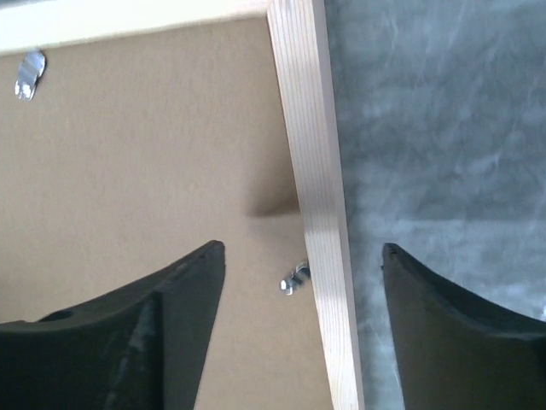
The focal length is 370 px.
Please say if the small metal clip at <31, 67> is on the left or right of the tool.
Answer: Left
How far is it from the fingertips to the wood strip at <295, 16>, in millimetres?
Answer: About 85 mm
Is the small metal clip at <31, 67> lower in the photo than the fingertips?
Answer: No
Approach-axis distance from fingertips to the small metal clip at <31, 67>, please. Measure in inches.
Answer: About 2.6 in
